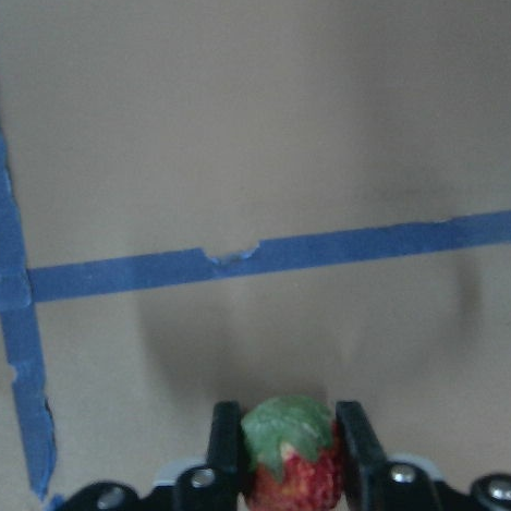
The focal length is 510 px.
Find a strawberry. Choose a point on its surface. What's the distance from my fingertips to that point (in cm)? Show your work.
Where the fingertips would meet: pixel (287, 433), depth ≈ 16.0 cm
Strawberry: pixel (292, 440), depth ≈ 13.3 cm
Ahead = object depth − fingertip depth = 13.3 − 16.0 = -2.7 cm
Right of the fingertips ≈ -0.1 cm
Down from the fingertips ≈ -0.8 cm
Straight-line distance = √(ahead² + right² + down²) = √((-2.7)² + (-0.1)² + (-0.8)²) = 2.8 cm
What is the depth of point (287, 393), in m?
0.156
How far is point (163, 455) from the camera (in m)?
0.154
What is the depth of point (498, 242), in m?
0.157
